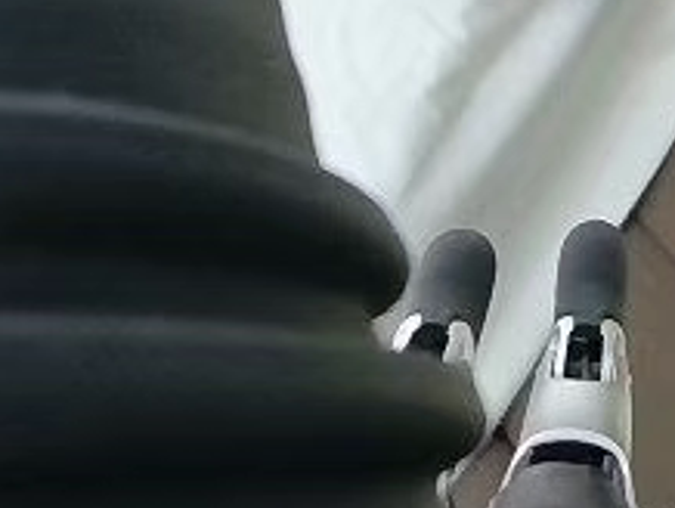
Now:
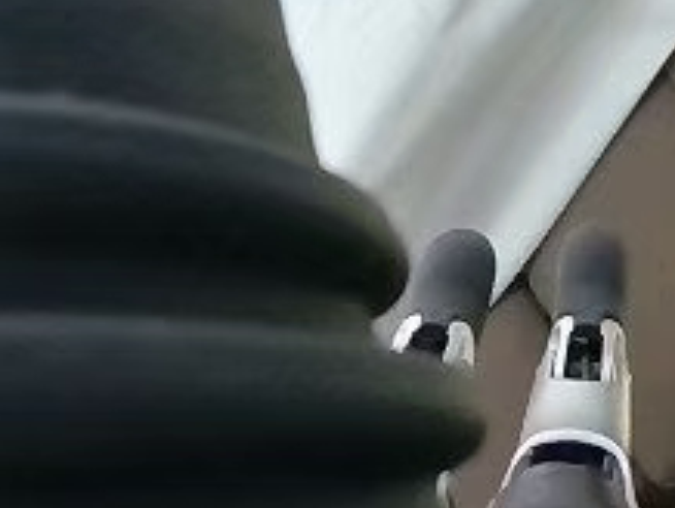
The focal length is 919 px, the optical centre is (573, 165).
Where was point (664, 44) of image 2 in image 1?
[629, 182]
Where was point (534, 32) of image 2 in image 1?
[496, 180]
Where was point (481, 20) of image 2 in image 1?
[441, 173]
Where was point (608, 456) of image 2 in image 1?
on the gripper
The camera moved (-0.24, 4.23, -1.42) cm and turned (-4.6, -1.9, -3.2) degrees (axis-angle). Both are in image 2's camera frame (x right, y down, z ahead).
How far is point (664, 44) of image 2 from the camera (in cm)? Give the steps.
In image 1: (629, 182)
Lens distortion: small
Corrected for the turn = (629, 182) rotated by (4.6, 1.9, 3.2) degrees = (661, 112)
Disparity in y = 112 − 44 = 68 px
Pixels from centre = 112 − 165 = -53 px
Depth = (focal length × move down − pixels from centre × move ahead) / disparity = (919 × 4.23 − (-53) × (-1.42)) / 68 = (3887.37 − 75.26) / 68 = 3812.11 / 68 = 56.1 cm
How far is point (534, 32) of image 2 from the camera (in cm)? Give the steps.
In image 1: (496, 180)
Lens distortion: small
Corrected for the turn = (496, 180) rotated by (4.6, 1.9, 3.2) degrees = (528, 103)
Disparity in y = 103 − 32 = 71 px
Pixels from centre = 103 − 165 = -62 px
Depth = (focal length × move down − pixels from centre × move ahead) / disparity = (919 × 4.23 − (-62) × (-1.42)) / 71 = (3887.37 − 88.04) / 71 = 3799.33 / 71 = 53.5 cm
